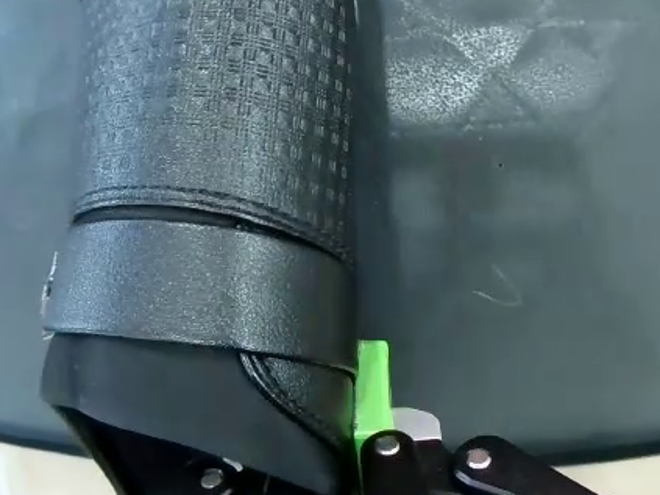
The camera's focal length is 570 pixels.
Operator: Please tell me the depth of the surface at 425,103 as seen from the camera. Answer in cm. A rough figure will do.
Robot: 20
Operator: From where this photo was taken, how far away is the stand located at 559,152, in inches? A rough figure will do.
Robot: 7
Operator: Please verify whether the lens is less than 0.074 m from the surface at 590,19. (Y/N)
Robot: N
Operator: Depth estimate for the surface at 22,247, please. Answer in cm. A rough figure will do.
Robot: 25
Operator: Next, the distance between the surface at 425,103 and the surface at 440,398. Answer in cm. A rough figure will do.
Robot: 12
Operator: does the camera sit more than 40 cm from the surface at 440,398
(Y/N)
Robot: N
